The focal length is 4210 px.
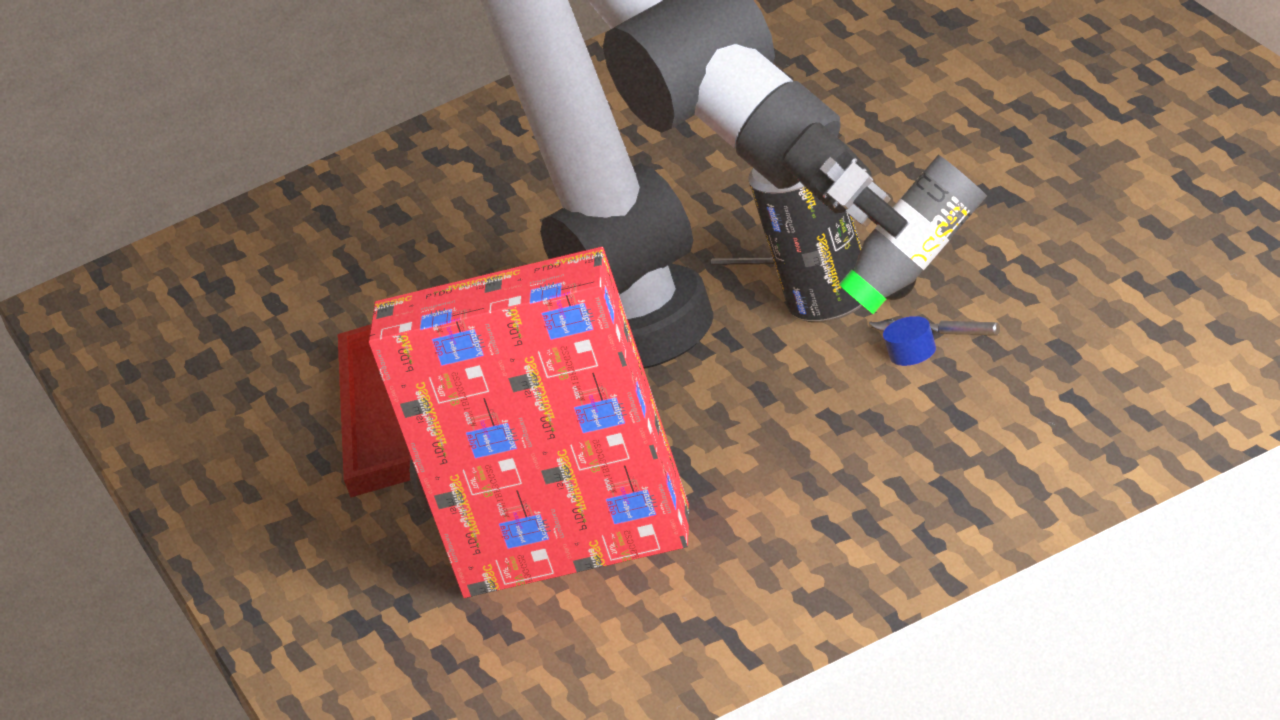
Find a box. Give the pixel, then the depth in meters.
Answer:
(531,422), 2.886 meters

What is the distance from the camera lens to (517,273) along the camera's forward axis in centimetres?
287.7

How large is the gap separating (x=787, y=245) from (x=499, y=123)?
534mm

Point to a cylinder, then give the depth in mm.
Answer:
(909, 341), 3049 mm

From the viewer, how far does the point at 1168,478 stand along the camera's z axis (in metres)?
2.842

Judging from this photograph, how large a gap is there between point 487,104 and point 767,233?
0.559m

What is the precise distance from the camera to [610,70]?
2.828 meters

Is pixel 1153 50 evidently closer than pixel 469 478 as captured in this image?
No

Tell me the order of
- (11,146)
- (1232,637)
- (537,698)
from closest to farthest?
(1232,637)
(537,698)
(11,146)

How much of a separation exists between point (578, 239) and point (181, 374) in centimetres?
42.0

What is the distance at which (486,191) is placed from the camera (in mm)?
3480

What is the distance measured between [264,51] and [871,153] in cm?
232.2

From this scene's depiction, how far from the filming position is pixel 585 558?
294.3cm

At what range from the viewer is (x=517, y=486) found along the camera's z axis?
2.913 m

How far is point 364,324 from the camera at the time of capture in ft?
10.976

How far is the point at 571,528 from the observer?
293.1cm

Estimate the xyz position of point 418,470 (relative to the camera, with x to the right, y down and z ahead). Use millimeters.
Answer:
(-153, 76, 2908)

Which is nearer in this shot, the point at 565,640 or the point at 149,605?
the point at 565,640

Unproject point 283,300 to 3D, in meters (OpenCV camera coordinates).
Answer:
(-0.290, -0.048, 3.419)
